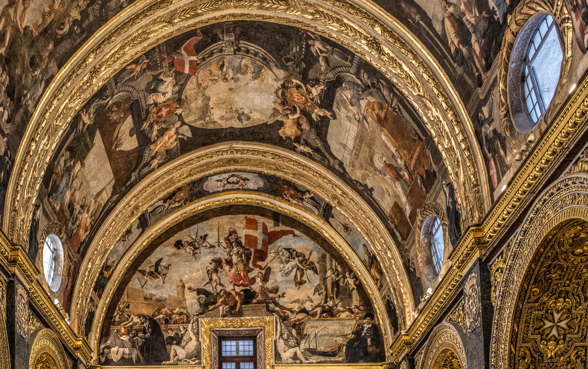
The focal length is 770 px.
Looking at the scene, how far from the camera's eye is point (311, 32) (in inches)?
749

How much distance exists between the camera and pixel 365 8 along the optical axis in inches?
686

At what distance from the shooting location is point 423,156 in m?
18.9

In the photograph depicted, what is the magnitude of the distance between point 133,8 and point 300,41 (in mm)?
4404

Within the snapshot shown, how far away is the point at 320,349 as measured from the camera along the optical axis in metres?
26.2

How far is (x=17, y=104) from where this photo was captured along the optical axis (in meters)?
15.9

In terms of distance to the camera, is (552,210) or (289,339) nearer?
(552,210)

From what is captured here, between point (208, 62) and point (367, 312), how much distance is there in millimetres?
10814

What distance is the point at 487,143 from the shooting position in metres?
15.5

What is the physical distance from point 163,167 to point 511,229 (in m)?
13.1

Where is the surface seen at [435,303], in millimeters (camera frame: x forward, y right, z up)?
(19320, 3520, -2962)

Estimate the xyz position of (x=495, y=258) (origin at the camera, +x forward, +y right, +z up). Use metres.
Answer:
(15.34, 3.97, -1.46)

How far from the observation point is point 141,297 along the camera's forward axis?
26.9m

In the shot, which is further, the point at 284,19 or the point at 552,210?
the point at 284,19

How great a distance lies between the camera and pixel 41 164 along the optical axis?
57.1ft

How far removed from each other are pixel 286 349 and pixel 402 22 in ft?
43.5

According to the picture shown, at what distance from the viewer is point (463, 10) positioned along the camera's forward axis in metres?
15.0

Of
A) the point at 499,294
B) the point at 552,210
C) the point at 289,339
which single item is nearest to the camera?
the point at 552,210

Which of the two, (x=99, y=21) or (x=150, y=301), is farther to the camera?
(x=150, y=301)

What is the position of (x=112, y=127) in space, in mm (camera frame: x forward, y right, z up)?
(20511, -4894, 1536)

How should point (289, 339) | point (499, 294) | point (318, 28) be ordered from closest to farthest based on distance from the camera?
point (499, 294) < point (318, 28) < point (289, 339)

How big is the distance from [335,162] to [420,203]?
14.0 ft

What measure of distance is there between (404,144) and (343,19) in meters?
3.63
